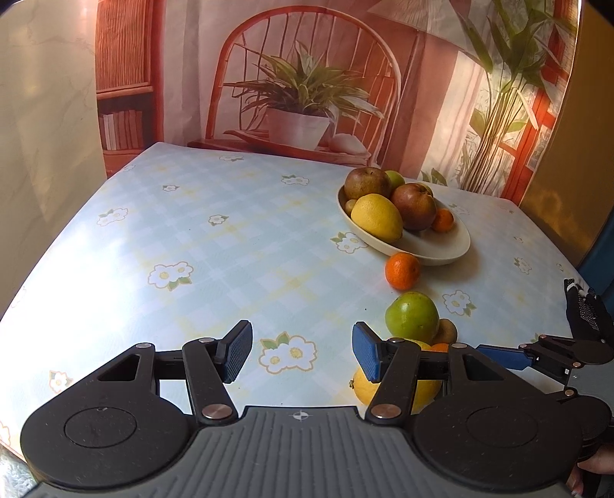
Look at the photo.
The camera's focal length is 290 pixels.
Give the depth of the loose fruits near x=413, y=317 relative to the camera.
8.4 inches

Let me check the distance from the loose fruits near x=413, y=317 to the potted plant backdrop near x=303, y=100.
20.4 inches

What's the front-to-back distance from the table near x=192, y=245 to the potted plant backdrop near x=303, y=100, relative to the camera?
10.0 inches

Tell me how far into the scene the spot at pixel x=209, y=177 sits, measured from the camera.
16.5 inches

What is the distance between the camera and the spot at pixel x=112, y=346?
7.5 inches

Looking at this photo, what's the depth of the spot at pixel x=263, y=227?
13.3 inches

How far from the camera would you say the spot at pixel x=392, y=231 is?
12.1 inches

